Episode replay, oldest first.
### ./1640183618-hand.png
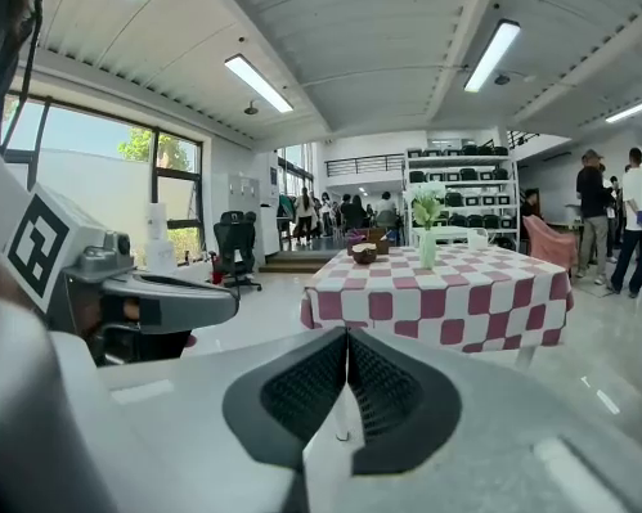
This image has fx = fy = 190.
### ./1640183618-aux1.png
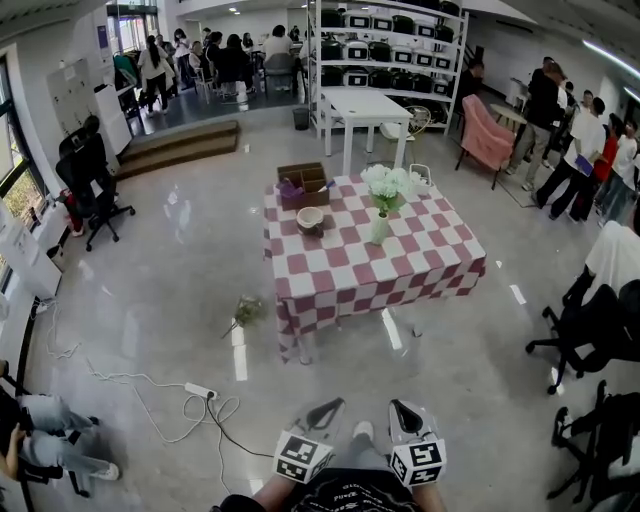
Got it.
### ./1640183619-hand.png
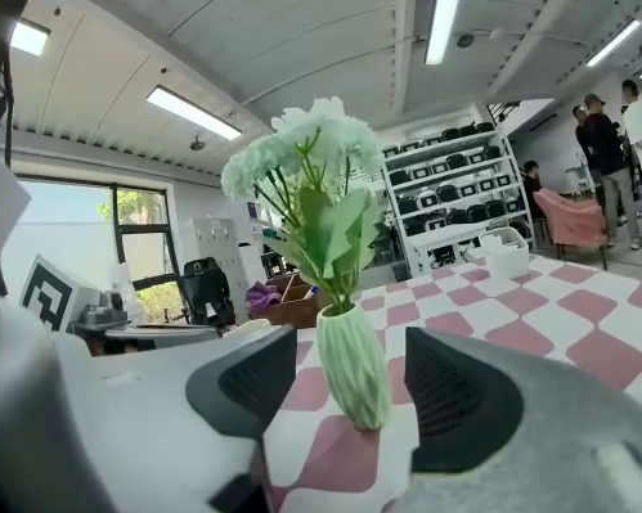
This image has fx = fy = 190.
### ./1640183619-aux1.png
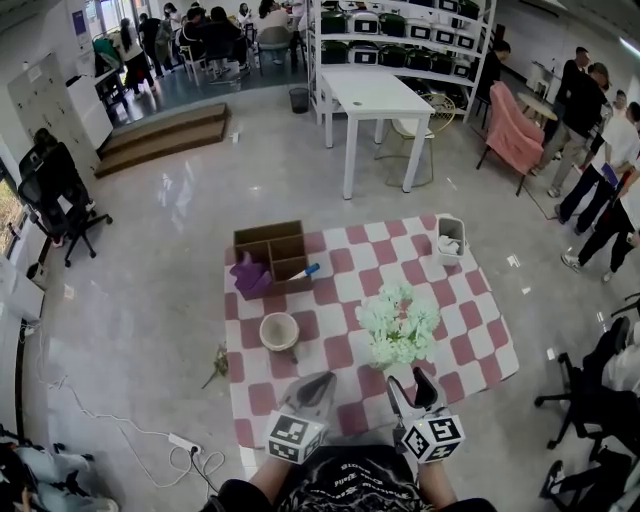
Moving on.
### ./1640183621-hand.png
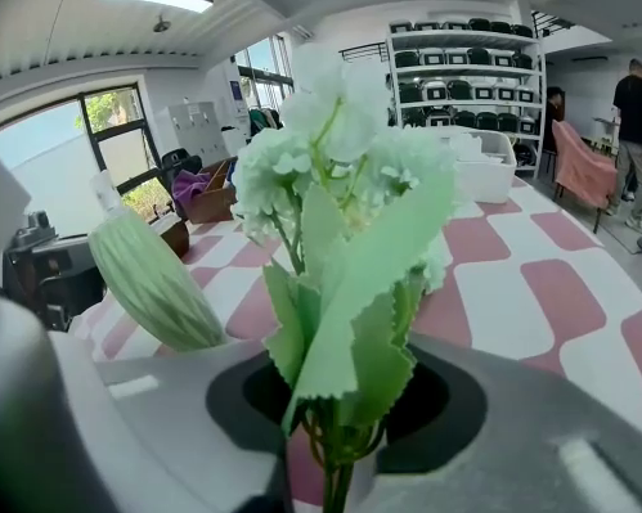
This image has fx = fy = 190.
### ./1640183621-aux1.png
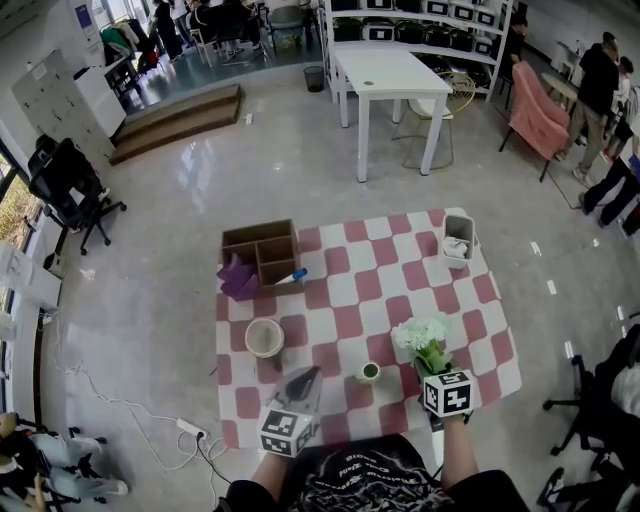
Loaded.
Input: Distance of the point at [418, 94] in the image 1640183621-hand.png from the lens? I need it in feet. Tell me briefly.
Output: Maybe 5.1 feet.
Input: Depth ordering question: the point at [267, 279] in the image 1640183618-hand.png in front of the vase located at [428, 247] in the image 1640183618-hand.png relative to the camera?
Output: No.
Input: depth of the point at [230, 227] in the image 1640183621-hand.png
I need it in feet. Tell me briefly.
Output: Its depth is about 1.2 feet.
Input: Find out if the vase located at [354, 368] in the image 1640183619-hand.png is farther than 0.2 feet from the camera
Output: Yes.
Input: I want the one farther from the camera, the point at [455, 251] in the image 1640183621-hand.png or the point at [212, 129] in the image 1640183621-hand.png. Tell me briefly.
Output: The point at [212, 129] in the image 1640183621-hand.png sits farther back.
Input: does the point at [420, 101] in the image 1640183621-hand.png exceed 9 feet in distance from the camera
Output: No.
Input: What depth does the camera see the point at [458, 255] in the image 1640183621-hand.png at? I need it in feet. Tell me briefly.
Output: The camera is 0.5 feet from the point at [458, 255] in the image 1640183621-hand.png.
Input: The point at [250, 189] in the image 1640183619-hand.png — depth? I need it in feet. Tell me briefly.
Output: Close to 0.5 feet.
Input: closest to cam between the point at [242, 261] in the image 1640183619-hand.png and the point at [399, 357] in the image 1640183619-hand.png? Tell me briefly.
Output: The point at [399, 357] in the image 1640183619-hand.png is closer.
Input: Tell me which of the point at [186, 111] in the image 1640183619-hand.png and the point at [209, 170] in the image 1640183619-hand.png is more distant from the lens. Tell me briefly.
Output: The point at [209, 170] in the image 1640183619-hand.png, it's more distant.
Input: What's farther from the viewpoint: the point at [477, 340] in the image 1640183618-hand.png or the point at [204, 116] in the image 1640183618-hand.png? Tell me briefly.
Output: The point at [204, 116] in the image 1640183618-hand.png is more distant.
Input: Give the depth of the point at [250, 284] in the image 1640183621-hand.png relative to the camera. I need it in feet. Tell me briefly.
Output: I'd say 0.7 feet.
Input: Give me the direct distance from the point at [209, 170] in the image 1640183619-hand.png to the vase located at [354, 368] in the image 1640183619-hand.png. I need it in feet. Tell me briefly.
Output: Looks like 14.3 feet.
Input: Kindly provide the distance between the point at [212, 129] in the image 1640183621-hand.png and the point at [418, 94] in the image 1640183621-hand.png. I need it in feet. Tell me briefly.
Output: Roughly 10.2 feet in a straight line.
